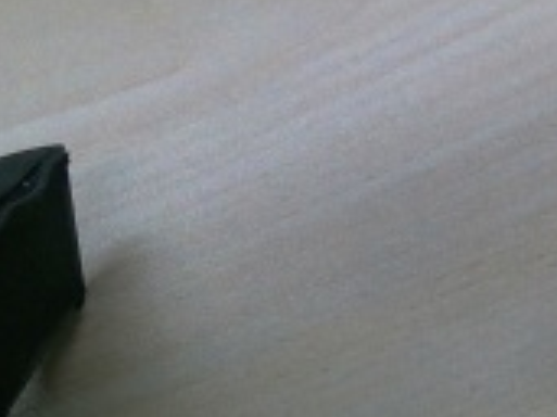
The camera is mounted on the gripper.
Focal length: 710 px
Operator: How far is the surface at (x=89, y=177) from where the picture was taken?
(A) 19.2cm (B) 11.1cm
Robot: B
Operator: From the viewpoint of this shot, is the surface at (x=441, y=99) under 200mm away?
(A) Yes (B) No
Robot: A
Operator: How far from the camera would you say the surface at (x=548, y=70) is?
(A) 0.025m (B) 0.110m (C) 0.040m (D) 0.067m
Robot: B
